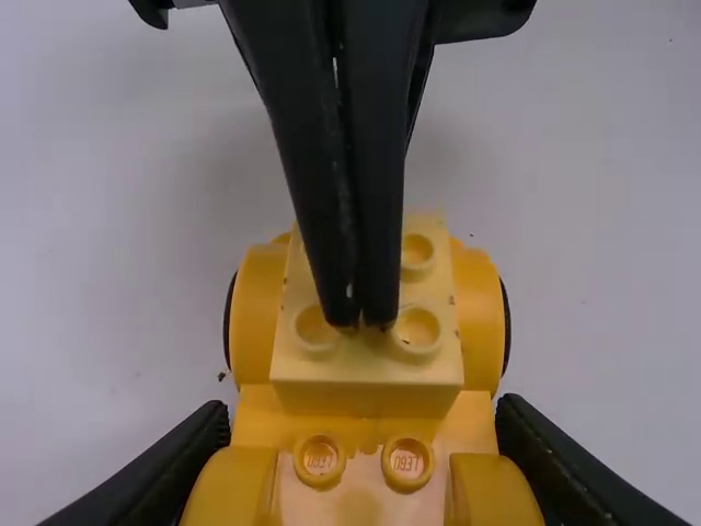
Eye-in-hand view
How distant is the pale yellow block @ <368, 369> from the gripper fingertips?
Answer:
approx. 3.2 cm
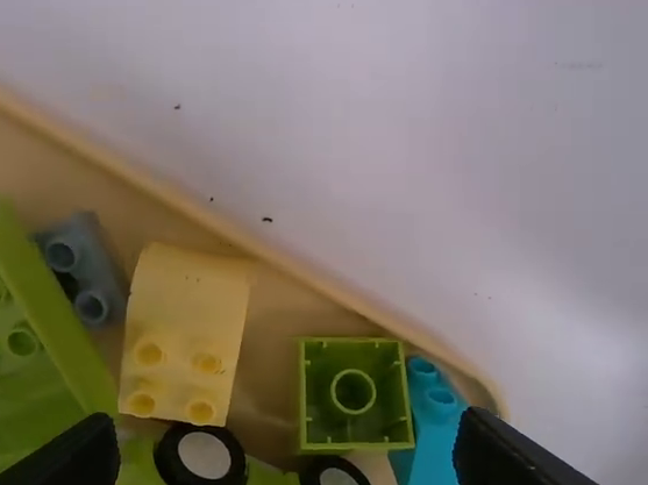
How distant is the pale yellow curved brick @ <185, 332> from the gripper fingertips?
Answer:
approx. 4.3 cm
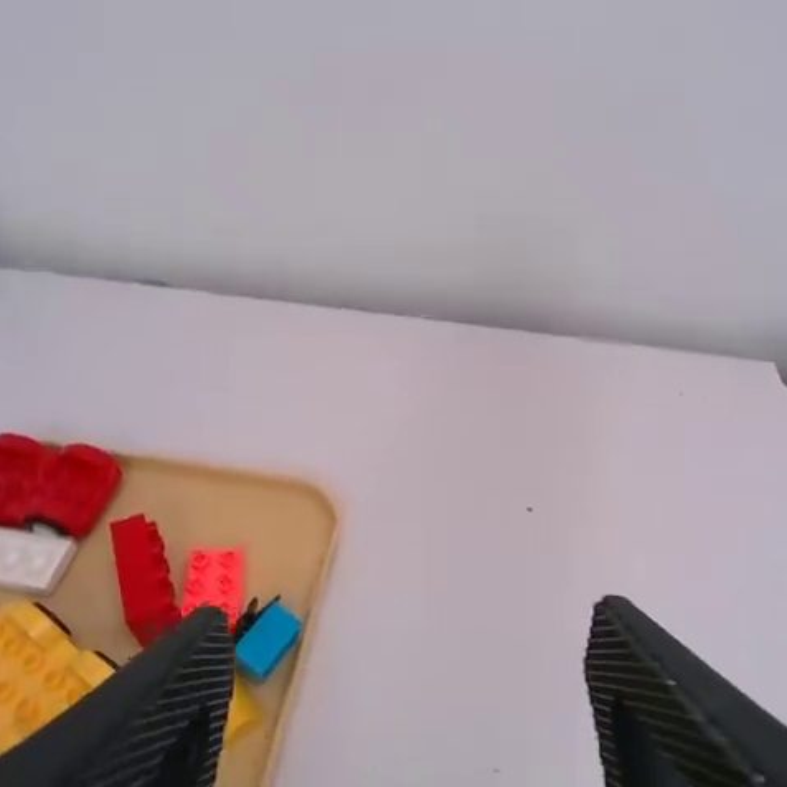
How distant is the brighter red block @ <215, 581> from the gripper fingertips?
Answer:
approx. 29.8 cm
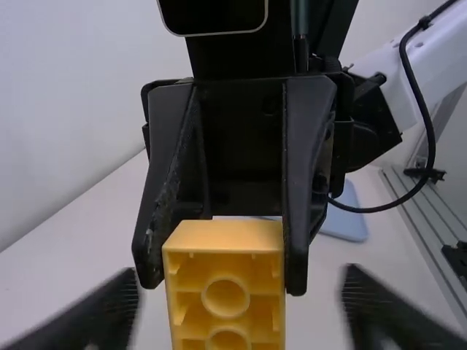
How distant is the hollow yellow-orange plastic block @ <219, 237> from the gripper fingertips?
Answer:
approx. 2.6 cm
